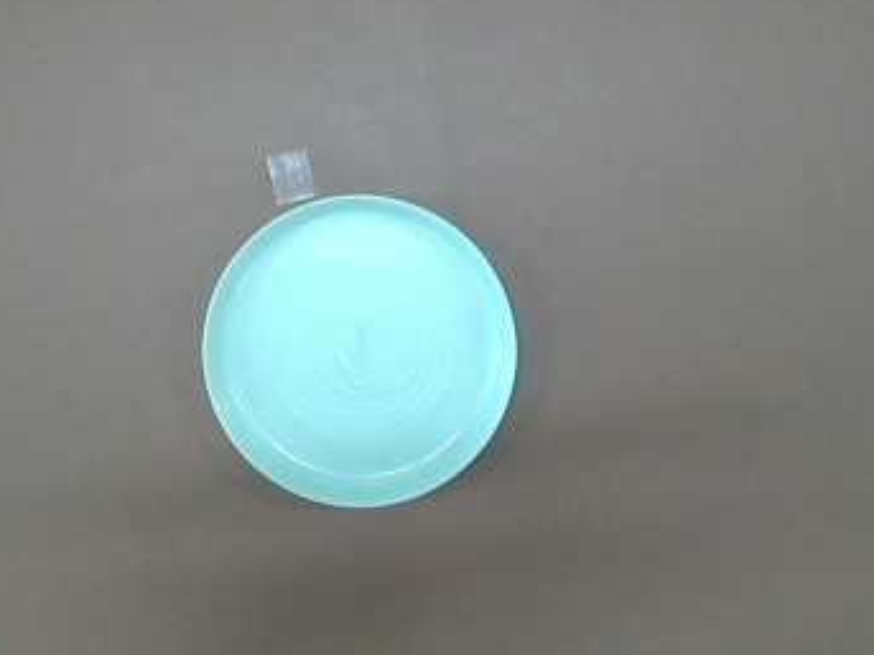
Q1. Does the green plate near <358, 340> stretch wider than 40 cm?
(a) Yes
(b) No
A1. (b) No

